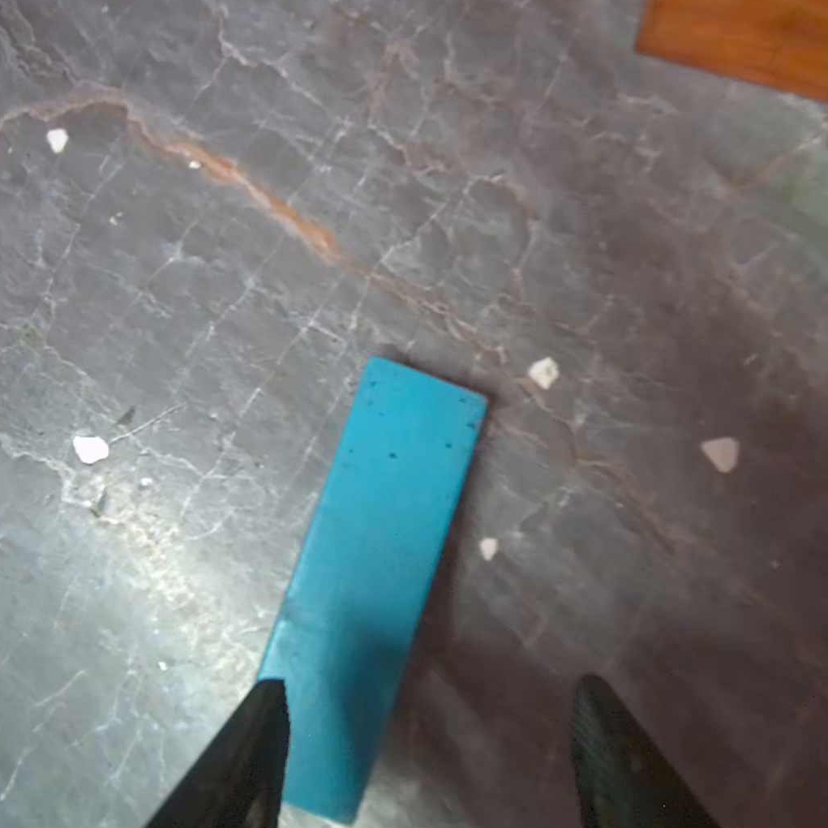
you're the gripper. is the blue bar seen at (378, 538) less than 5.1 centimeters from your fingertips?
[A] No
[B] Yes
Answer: [B]
